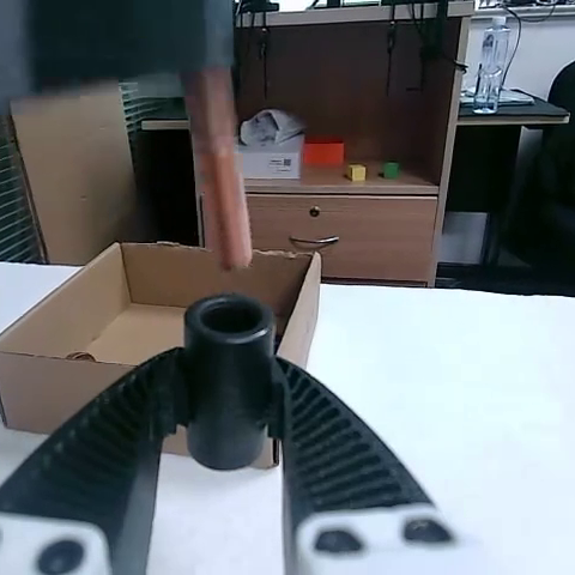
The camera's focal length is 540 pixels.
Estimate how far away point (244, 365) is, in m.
0.123
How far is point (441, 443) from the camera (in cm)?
28.0
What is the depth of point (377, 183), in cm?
121.6
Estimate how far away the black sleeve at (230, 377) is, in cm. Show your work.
Physical size ≈ 4.3 cm
Opposite edges: (229, 295), (233, 468)
Size in the image = √((233 - 229)² + (468 - 295)²) = 173 px
Depth = focal length × physical size / size in the image = 540 × 4.3 / 173 = 13.4 cm
